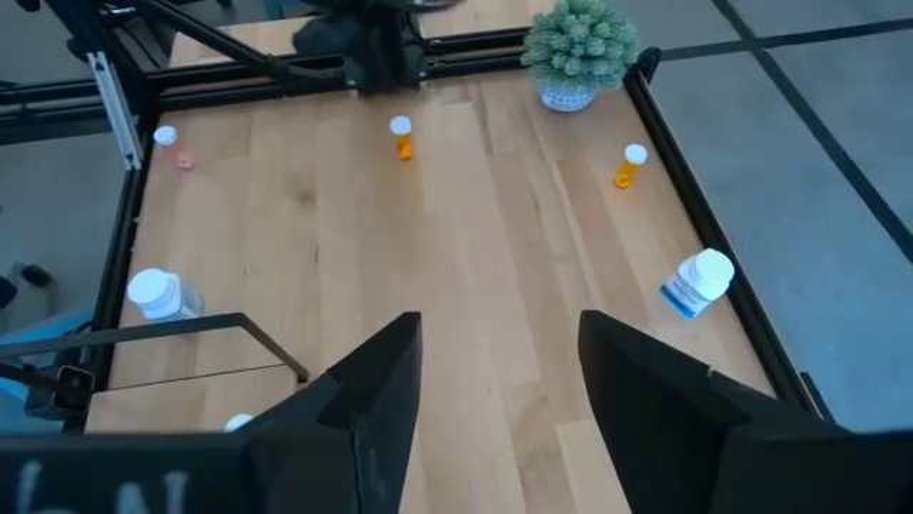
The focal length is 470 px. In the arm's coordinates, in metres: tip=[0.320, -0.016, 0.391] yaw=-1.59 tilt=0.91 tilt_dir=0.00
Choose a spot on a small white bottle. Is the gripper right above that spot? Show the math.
Small white bottle: pixel (695, 286)
Where the gripper would land: (474, 487)
Offset right in the image ≈ 0.236 m
Offset up in the image ≈ 0.185 m
Image right, in the arm's axes = (cos(yaw), sin(yaw)) = (cos(-1.59), sin(-1.59)) = (-0.019, -1.000)
Image up, in the arm's axes = (-sin(yaw), cos(yaw)) = (1.000, -0.019)
Move = offset right × image right + offset up × image up = 0.236 × (-0.019, -1.000) + 0.185 × (1.000, -0.019) = (0.181, -0.240) m
Goal = tip + move = (0.320, -0.016) + (0.181, -0.240) = (0.501, -0.256) m
Distance to move = √(0.181² + (-0.240)²) = 0.301 m
Lined up (within 0.02 m)? 0.301 ≥ 0.02, so no
